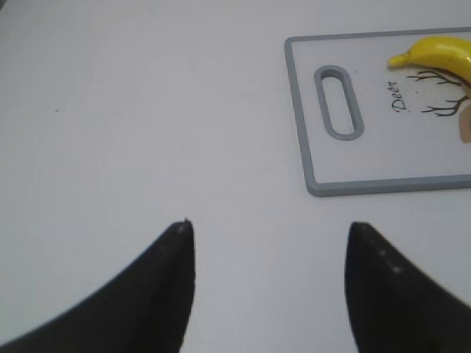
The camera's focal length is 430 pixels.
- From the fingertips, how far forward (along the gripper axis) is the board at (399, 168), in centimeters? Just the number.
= 26.9
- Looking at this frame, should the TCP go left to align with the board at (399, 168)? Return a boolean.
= False
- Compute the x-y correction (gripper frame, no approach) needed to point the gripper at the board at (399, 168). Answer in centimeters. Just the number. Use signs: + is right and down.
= [12.6, 9.3]
